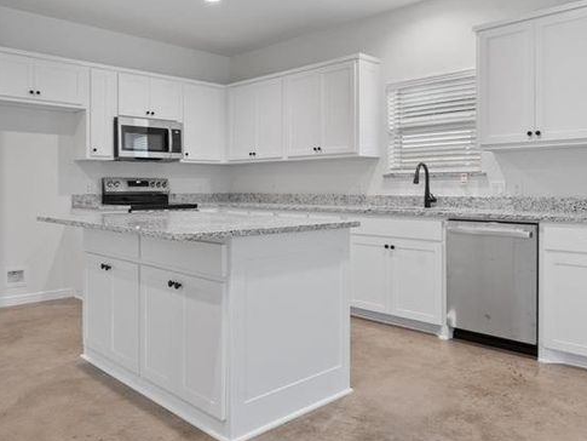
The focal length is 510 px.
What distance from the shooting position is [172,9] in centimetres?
486

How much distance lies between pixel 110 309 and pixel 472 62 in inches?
136

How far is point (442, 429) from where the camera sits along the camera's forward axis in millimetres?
2504

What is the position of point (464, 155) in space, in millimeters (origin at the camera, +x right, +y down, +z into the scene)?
(1460, -561, 4473)

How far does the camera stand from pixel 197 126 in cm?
601

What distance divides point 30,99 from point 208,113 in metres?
2.06

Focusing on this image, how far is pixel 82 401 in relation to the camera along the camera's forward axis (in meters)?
2.75

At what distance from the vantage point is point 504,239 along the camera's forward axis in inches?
142

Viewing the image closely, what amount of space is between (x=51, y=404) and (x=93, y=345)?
0.58 meters

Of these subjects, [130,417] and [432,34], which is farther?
[432,34]

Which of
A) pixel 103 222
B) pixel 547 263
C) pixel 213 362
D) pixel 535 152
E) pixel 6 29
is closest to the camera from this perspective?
pixel 213 362

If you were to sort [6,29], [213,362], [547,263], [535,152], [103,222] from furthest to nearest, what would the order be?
[6,29] > [535,152] > [547,263] > [103,222] > [213,362]

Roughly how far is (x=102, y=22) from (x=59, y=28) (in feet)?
1.40

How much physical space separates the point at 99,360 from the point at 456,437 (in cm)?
213

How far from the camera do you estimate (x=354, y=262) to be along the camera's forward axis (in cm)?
453

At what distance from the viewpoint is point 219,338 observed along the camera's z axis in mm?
2280

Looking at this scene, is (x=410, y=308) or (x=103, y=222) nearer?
(x=103, y=222)

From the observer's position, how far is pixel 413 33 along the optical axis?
478 centimetres

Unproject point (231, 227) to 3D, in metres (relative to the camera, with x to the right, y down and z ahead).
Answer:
(-0.28, 0.03, 2.32)

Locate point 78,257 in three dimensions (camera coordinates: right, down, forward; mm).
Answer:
(-2284, 387, 5343)

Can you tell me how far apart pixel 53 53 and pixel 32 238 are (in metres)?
1.88

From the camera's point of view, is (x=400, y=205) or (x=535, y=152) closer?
(x=535, y=152)

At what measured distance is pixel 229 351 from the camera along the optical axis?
227cm
